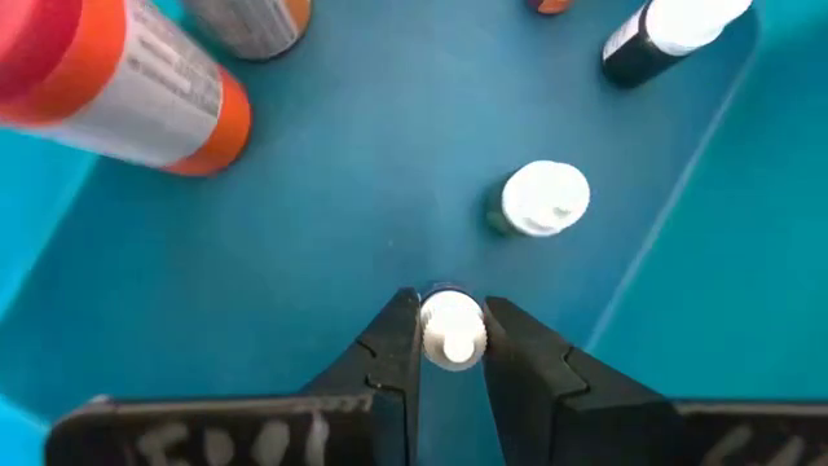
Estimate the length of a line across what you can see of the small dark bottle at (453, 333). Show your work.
True size ≈ 1.9 cm
Opposite edges: (450, 287), (457, 370)
Apparent size = √((457 − 450)² + (370 − 287)²) = 83 px
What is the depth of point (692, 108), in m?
0.136
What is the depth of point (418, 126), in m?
0.132
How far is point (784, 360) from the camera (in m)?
0.083
